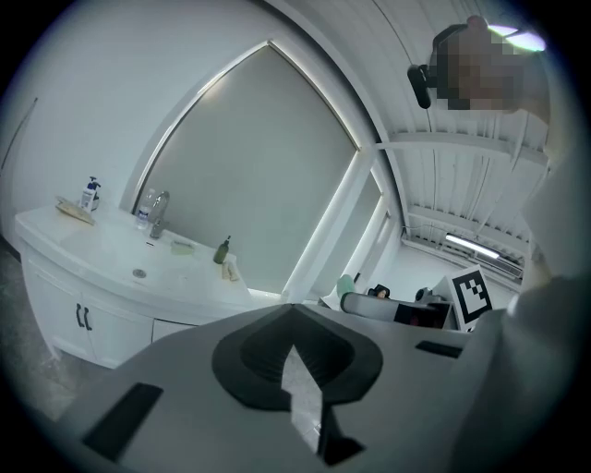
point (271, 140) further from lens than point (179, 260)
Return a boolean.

true

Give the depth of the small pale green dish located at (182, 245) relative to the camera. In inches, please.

25.0 in

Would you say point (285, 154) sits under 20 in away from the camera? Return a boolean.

false

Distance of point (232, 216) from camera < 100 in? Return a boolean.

true

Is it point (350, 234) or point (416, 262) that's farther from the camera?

point (416, 262)

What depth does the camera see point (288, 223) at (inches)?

51.9 in

